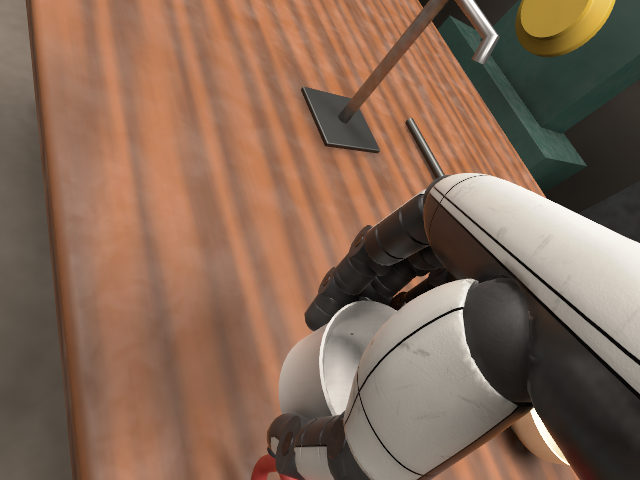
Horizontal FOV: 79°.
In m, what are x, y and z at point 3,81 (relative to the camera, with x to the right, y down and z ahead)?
(-1.024, -0.513, 1.248)

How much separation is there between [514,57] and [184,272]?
2114mm

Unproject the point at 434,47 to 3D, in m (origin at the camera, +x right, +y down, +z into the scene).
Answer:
(0.311, -0.523, 1.047)

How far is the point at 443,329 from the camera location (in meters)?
0.099

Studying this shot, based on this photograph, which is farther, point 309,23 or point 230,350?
point 309,23

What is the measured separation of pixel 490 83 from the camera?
180.0 centimetres

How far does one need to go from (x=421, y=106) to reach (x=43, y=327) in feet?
3.469

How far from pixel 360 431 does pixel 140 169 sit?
0.334 m

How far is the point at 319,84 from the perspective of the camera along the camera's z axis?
2.045ft

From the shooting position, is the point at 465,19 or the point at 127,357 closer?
the point at 127,357

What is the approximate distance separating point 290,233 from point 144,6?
348 millimetres

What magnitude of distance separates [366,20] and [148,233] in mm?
771

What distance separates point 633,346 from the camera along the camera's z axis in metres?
0.069

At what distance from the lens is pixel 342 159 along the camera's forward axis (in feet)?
1.818

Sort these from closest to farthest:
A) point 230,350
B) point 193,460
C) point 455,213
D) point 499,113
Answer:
point 455,213, point 193,460, point 230,350, point 499,113

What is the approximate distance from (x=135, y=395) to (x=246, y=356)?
0.295 ft

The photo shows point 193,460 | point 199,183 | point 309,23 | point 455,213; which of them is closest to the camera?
point 455,213

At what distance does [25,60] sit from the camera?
132.9 centimetres

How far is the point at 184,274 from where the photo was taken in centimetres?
33.9

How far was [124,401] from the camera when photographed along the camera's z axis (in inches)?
10.57

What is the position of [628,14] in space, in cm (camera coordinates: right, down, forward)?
(124.0, -90.6, 155.0)

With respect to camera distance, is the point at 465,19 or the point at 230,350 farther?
the point at 465,19

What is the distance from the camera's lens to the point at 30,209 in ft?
3.616
